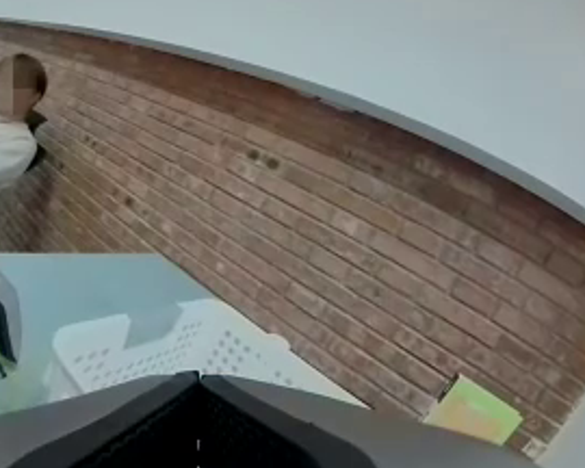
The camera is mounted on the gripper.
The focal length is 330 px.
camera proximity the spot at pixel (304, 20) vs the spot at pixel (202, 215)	spot at pixel (304, 20)
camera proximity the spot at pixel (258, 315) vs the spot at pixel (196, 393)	spot at pixel (196, 393)
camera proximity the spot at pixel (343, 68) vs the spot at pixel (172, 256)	spot at pixel (343, 68)
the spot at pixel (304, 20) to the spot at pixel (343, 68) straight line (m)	0.187
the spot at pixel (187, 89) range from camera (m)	1.055
